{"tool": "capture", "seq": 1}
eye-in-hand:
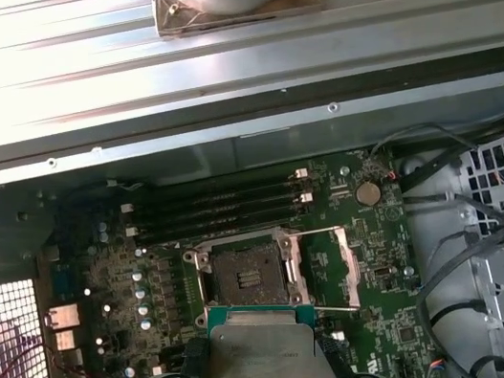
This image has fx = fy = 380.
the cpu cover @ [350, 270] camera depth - 32 centimeters.
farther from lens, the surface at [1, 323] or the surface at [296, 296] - The surface at [296, 296].
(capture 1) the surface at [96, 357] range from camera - 30 centimeters.
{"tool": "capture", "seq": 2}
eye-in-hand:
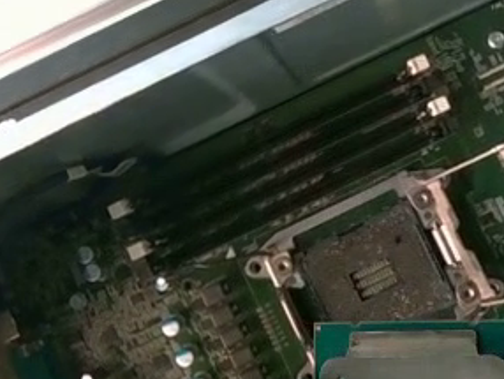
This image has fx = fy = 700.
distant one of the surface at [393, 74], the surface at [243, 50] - The surface at [393, 74].
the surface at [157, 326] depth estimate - 34 centimeters.
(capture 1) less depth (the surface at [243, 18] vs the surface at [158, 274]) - The surface at [158, 274].
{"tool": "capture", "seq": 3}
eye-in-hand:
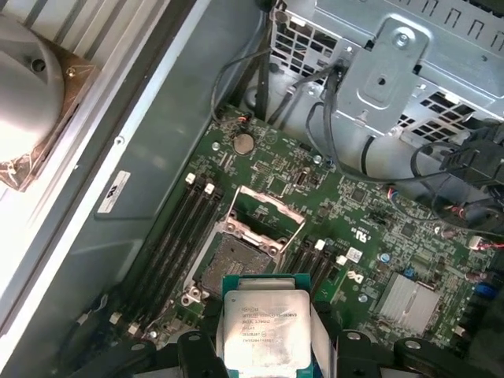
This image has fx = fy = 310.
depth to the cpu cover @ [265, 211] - 31 centimeters.
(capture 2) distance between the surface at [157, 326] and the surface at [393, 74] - 16 centimeters.
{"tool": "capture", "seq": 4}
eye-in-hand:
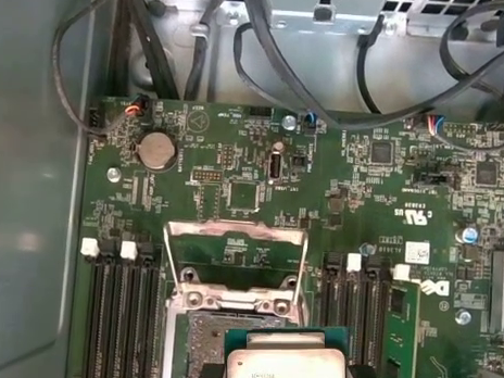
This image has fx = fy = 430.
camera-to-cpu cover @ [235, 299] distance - 22 centimeters.
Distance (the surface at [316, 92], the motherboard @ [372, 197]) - 7 centimeters.
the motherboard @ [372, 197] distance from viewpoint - 23 centimeters.
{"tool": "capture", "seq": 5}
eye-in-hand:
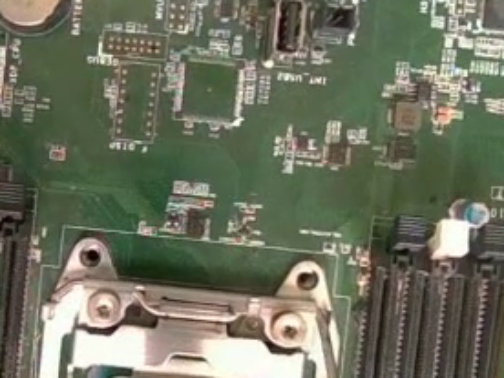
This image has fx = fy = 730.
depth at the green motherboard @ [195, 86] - 19 centimeters.
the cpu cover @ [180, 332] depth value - 18 centimeters.
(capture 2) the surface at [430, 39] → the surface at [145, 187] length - 15 centimeters.
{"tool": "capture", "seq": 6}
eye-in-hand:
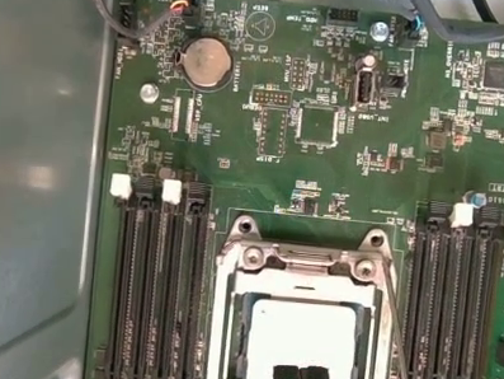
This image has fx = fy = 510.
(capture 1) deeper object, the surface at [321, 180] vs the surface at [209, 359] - The surface at [321, 180].
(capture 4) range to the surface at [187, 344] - 23 centimeters.
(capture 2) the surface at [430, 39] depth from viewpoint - 31 centimeters.
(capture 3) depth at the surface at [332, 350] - 11 centimeters.
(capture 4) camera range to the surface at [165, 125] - 24 centimeters.
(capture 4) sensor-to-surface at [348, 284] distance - 22 centimeters.
